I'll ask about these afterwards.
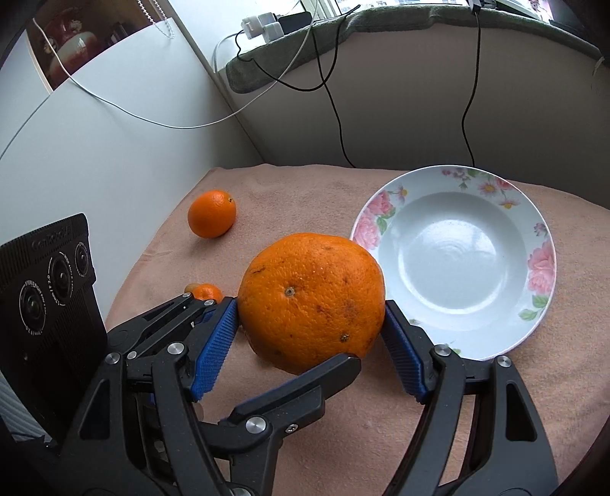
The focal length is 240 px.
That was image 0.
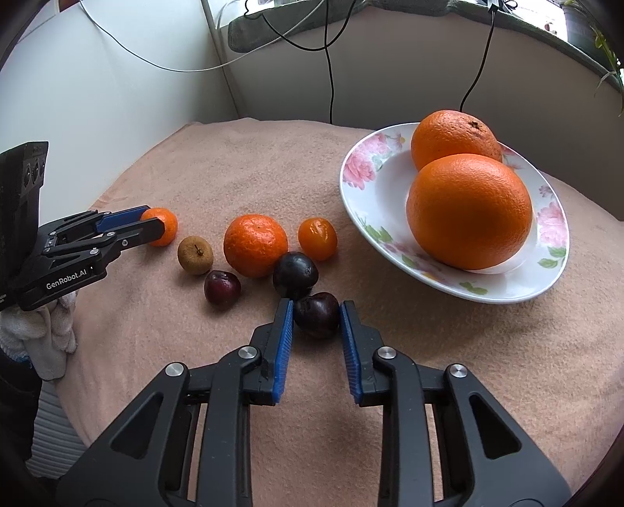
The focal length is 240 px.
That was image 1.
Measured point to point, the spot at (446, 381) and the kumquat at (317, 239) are 10.3 cm apart.
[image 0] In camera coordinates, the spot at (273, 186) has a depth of 33.3 cm.
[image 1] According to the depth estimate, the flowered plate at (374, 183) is 16.4 cm from the camera.
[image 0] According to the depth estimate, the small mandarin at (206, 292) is 22.9 cm from the camera.
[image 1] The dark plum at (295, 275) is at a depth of 12.5 cm.
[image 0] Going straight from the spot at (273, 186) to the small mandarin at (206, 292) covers 17.9 cm.
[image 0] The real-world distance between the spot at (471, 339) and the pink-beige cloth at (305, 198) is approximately 23.6 cm.
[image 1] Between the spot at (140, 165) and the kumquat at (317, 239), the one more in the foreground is the kumquat at (317, 239).
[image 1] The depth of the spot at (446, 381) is 6.2 cm.
